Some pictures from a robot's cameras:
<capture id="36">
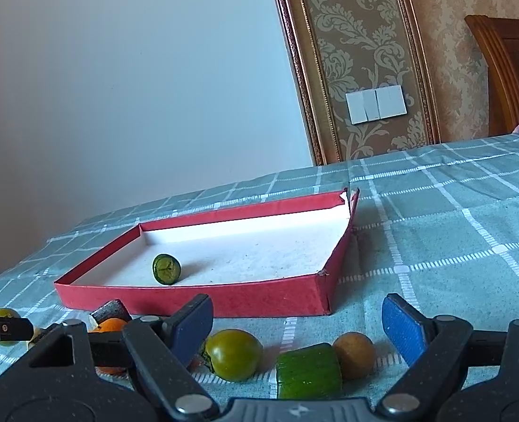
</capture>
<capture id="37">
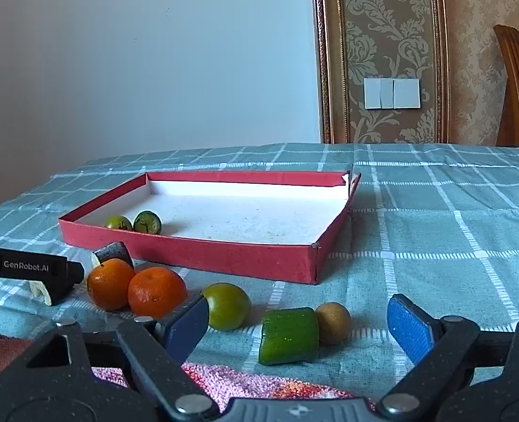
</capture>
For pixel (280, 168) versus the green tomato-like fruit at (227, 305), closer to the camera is the green tomato-like fruit at (227, 305).
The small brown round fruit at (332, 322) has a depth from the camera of twenty centimetres.
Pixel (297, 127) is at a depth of one hundred one centimetres.
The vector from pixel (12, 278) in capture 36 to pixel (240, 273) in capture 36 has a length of fifty centimetres.
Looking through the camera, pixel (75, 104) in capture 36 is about ninety-seven centimetres away.
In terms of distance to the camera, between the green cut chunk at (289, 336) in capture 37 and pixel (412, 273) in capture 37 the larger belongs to pixel (412, 273) in capture 37.
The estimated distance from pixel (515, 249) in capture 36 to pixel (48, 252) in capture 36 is eighty centimetres.
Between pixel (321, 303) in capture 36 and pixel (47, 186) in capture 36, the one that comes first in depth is pixel (321, 303) in capture 36.
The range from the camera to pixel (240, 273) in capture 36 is thirty-five centimetres.
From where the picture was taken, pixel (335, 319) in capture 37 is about twenty centimetres away.
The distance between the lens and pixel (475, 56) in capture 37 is ninety-three centimetres.
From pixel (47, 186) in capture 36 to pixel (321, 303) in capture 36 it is one hundred ten centimetres.
